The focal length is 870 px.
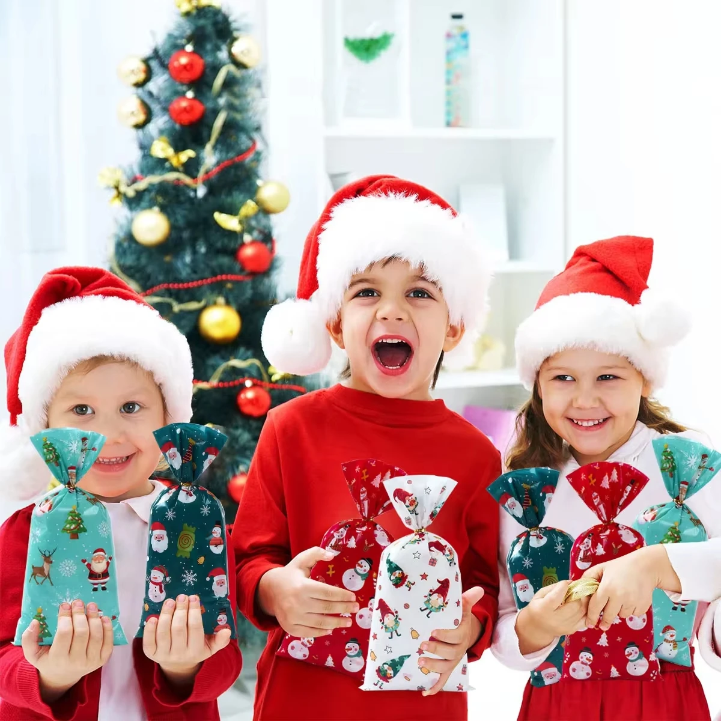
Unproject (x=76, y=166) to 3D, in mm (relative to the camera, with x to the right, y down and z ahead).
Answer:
(-1040, -712, 3172)

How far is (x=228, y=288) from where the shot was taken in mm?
2574

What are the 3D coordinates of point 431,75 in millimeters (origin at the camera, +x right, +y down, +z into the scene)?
(298, -1195, 3627)

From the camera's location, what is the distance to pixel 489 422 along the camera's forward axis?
3467mm

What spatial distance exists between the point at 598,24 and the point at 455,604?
9.47 ft

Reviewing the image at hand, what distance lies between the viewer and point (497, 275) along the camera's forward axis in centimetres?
379

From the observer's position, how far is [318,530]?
1369 mm

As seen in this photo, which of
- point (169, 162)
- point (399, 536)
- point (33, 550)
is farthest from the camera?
point (169, 162)

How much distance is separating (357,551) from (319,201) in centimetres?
219

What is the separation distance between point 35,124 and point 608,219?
215 cm

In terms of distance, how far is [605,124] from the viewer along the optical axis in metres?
3.36

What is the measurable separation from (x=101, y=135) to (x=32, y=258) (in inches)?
20.7

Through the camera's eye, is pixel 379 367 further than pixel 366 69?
No

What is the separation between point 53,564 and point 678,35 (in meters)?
2.77

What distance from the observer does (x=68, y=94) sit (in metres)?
3.13

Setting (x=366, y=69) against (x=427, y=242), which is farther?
(x=366, y=69)

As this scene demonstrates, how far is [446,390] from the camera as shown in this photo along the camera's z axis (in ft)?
11.9

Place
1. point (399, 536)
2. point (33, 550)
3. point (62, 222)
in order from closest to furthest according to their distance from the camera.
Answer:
point (33, 550) < point (399, 536) < point (62, 222)

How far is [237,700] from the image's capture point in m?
2.69

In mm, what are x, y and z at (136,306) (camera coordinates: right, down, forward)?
(-352, -84, 1359)

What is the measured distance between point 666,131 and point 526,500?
2.31m

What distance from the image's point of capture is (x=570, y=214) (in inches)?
141

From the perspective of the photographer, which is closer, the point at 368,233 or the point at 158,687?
the point at 158,687
